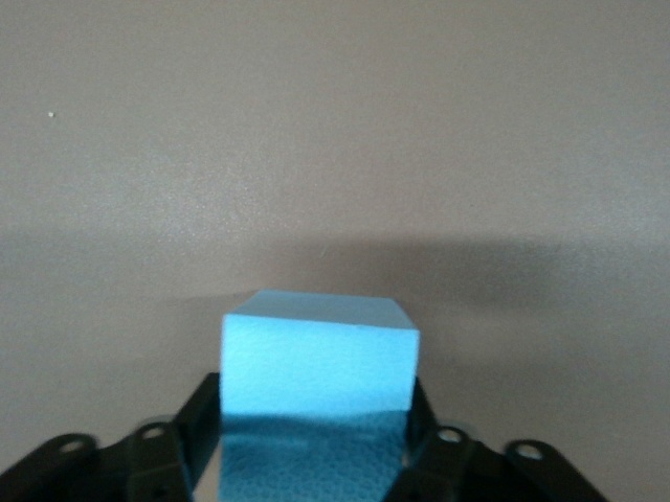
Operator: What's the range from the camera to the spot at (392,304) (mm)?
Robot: About 171 mm.
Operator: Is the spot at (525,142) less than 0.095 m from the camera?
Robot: No.
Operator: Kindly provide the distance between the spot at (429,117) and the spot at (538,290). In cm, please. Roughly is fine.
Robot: About 9 cm, straight-line.
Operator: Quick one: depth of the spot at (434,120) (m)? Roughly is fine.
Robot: 0.18 m or so.
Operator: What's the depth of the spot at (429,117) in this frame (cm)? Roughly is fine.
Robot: Its depth is about 18 cm.
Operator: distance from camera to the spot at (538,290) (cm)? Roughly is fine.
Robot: The depth is 18 cm.
